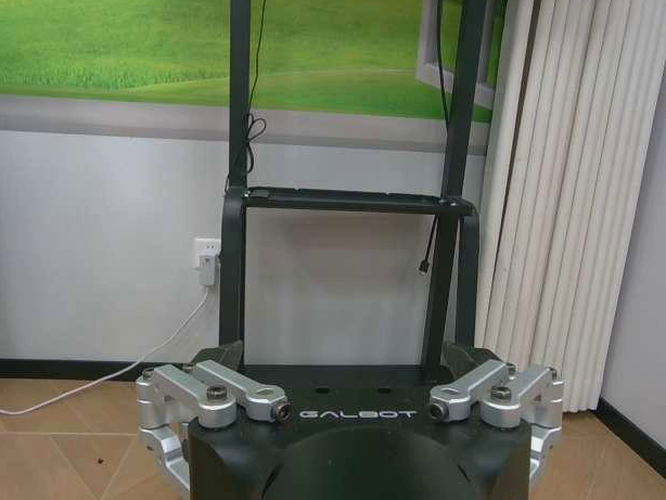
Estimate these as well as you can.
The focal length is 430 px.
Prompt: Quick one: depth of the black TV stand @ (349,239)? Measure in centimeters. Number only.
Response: 116.6

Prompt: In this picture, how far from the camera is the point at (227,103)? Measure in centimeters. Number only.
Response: 105.9

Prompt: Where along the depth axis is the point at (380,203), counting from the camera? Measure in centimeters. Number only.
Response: 85.0

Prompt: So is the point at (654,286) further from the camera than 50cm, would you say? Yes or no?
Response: Yes

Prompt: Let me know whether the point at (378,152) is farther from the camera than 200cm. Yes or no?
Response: No

